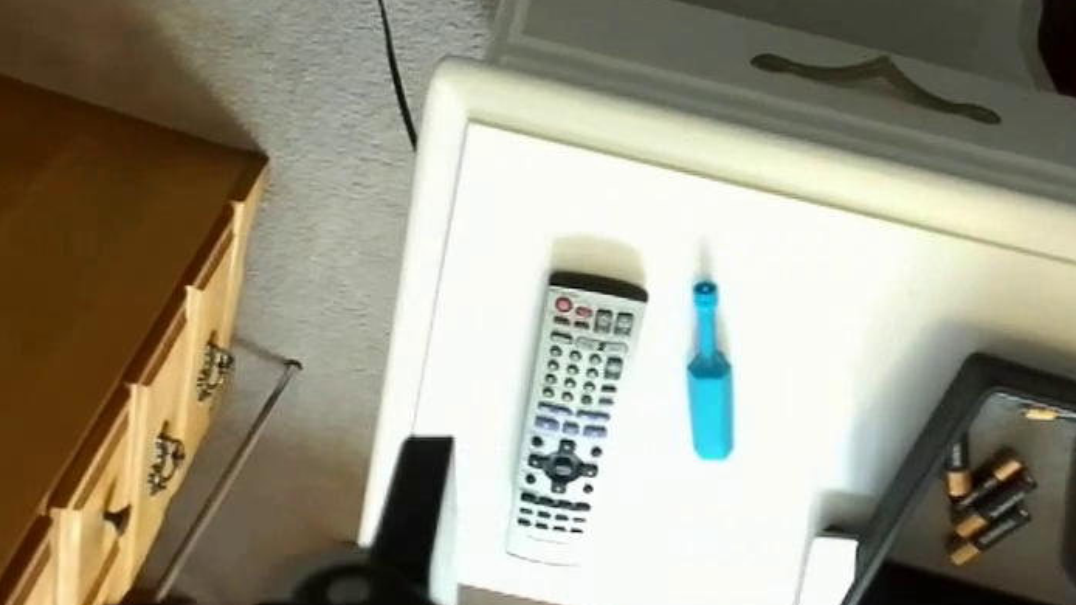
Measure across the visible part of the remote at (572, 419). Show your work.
Physical size: about 4.6 cm
Edges: (524, 410), (609, 427)
Size in the image = sqrt((609 - 524)^2 + (427 - 410)^2) = 87 px
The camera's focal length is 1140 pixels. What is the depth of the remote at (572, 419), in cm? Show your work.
Distance = focal length * physical size / size in the image = 1140 * 4.6 / 87 = 60.3 cm
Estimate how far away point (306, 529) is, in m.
1.765
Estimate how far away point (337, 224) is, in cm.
139.5
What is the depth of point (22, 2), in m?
1.256
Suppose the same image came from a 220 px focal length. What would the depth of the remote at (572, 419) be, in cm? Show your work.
Distance = focal length * physical size / size in the image = 220 * 4.6 / 87 = 11.6 cm
